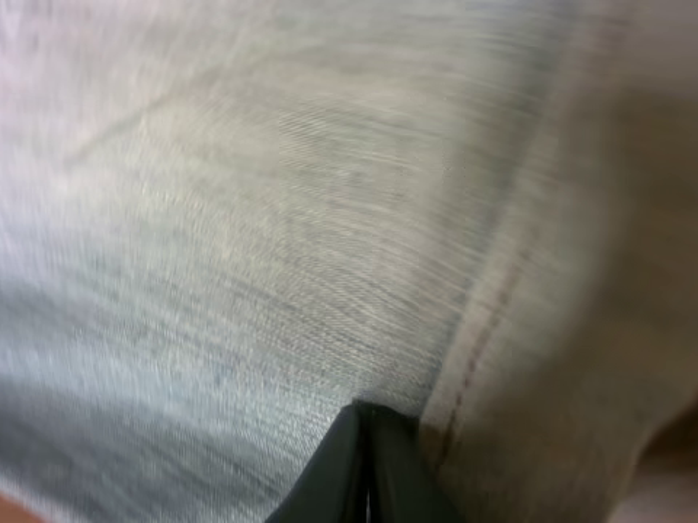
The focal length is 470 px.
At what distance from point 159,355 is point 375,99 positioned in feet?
0.258

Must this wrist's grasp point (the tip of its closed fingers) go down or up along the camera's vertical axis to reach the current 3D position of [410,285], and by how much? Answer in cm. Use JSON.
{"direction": "up", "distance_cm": 3.0}

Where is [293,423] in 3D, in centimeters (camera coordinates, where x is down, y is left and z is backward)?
(3.5, 1.2, -10.3)

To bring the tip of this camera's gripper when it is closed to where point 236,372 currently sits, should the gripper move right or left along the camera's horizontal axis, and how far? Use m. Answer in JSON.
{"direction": "left", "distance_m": 0.029}

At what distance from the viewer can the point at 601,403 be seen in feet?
0.254

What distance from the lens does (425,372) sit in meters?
0.089

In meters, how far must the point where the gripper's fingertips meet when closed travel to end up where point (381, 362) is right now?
0.015

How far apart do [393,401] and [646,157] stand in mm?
61

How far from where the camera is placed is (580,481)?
0.081 m

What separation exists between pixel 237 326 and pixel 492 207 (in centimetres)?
5.9

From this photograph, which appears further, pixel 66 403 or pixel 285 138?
pixel 66 403

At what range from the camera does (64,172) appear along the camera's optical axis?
0.115 meters

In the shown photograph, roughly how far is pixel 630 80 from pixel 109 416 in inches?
5.42

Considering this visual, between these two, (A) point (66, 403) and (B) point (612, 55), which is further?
(A) point (66, 403)

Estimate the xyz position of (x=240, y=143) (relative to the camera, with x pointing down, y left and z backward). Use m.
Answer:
(-0.023, 0.021, -0.094)

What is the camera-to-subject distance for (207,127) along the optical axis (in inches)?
3.80

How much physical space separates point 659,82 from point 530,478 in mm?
69

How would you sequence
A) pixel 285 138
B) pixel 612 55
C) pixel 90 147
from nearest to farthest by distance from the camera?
pixel 612 55, pixel 285 138, pixel 90 147

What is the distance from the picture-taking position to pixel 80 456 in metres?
0.135

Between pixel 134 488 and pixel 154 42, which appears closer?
pixel 154 42

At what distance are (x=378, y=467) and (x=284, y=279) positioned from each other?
0.042m

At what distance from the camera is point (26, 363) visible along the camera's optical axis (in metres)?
0.136

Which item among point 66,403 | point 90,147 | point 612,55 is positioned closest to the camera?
point 612,55

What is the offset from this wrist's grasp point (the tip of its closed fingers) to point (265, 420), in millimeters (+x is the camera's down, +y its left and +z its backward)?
(1, 22, -11)

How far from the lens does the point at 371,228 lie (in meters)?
0.087

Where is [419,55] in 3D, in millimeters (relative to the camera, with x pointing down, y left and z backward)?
(-34, -12, -77)

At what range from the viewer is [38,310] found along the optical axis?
13.0cm
